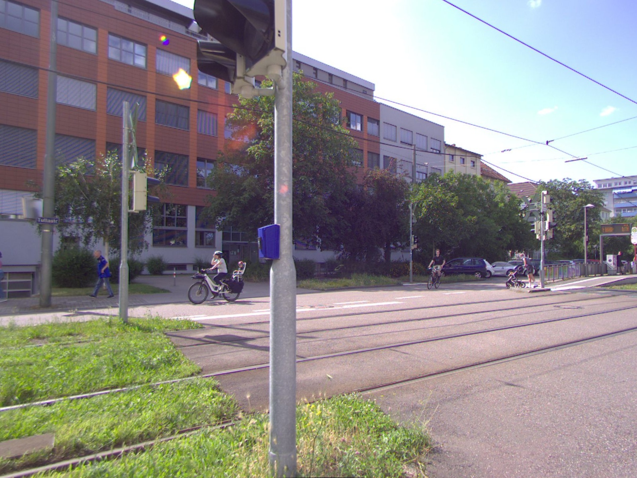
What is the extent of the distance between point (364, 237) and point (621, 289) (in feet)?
52.8

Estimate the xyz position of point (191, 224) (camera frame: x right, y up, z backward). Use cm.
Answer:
(-1128, 129, -3512)

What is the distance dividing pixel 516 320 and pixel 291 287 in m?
11.6

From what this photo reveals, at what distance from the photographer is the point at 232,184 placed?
23614mm

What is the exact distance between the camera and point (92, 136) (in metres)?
30.6

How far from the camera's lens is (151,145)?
3322cm

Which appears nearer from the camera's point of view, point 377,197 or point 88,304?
point 88,304

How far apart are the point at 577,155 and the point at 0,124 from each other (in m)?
38.9

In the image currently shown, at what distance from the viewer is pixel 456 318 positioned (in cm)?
850

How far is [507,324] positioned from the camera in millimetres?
8019

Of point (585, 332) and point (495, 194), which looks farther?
point (495, 194)

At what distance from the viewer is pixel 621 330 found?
717 cm

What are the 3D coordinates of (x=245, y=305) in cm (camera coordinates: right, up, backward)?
(-211, -185, -1143)

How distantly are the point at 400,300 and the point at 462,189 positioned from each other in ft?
94.4

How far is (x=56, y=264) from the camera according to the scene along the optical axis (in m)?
18.1

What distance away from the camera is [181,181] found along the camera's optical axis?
3477 cm

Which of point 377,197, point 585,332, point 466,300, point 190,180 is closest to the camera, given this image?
point 585,332

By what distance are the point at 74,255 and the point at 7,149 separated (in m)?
14.9

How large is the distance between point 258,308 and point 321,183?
1590 cm

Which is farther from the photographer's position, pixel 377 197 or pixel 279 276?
pixel 377 197

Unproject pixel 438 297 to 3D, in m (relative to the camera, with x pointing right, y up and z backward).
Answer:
(4.00, -1.87, -12.91)

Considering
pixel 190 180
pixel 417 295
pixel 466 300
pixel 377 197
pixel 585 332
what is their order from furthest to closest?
pixel 190 180 > pixel 377 197 > pixel 417 295 > pixel 466 300 > pixel 585 332

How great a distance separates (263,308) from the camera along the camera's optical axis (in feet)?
34.9
